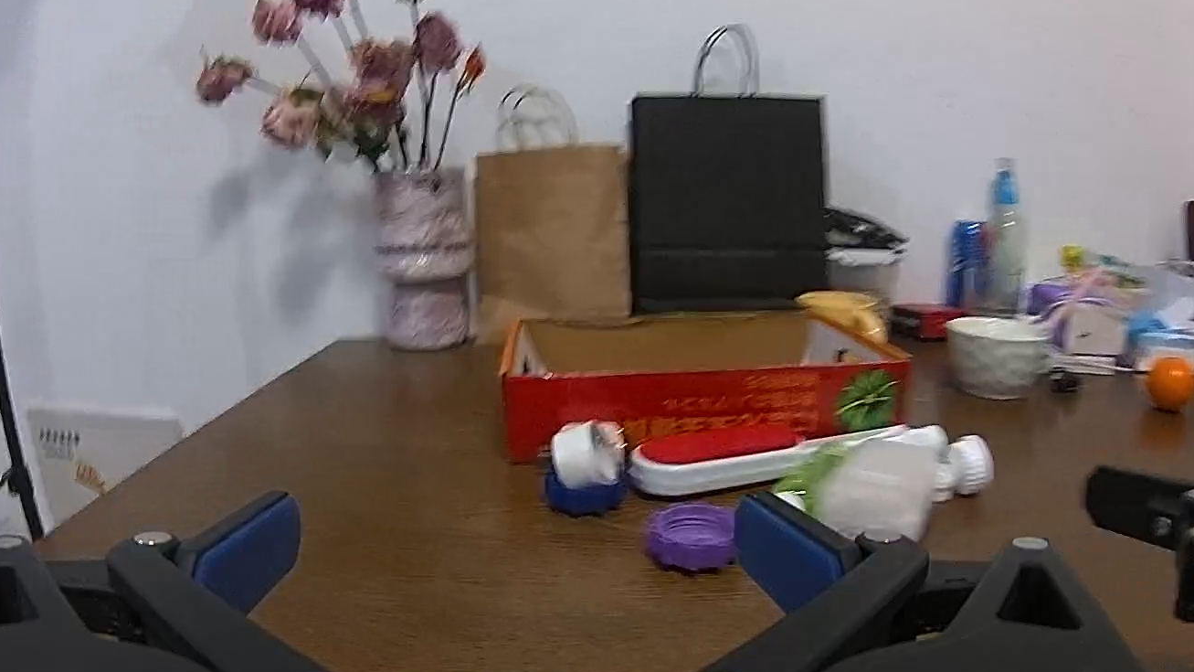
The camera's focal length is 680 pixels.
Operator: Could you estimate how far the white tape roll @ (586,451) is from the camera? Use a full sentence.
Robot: The range from the camera to the white tape roll @ (586,451) is 407 mm.
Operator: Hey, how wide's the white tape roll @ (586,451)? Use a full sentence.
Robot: Side to side, the width of the white tape roll @ (586,451) is about 39 mm.
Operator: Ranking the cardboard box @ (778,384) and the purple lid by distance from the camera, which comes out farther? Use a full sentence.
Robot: When the cardboard box @ (778,384) and the purple lid are compared by camera distance, the farther is the cardboard box.
